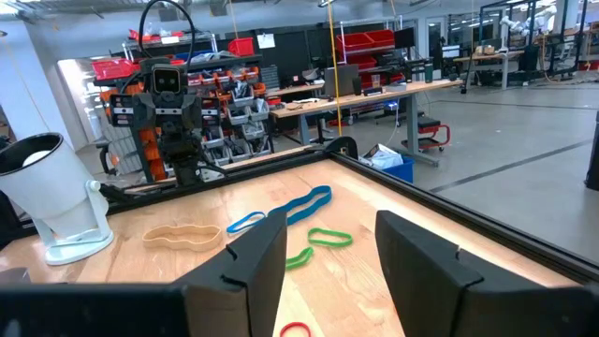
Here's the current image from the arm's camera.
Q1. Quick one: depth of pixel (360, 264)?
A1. about 38.2 cm

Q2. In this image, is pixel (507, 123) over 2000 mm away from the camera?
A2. yes

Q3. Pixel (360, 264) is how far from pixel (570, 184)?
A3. about 261.9 cm

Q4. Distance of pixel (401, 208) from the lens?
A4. about 50.2 cm

